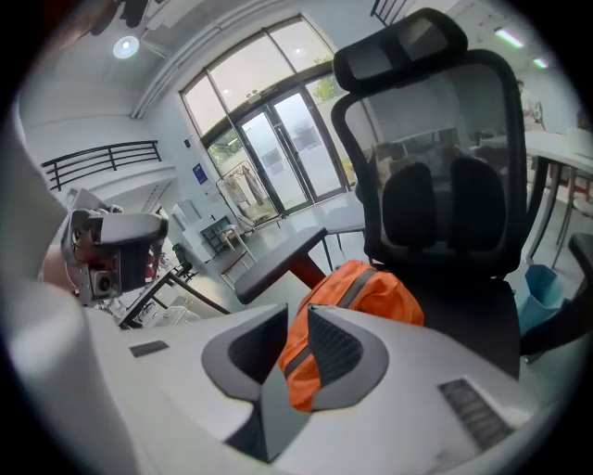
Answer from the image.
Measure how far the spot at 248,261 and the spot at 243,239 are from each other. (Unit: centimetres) Just about 125.1 centimetres.
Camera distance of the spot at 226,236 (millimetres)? The depth is 1434 millimetres.
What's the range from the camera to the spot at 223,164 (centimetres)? Roughly 284.7 centimetres from the viewpoint.
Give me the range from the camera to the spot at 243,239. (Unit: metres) 3.194 metres.
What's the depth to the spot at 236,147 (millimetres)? Roughly 2639 millimetres.
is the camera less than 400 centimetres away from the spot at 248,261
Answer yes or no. yes
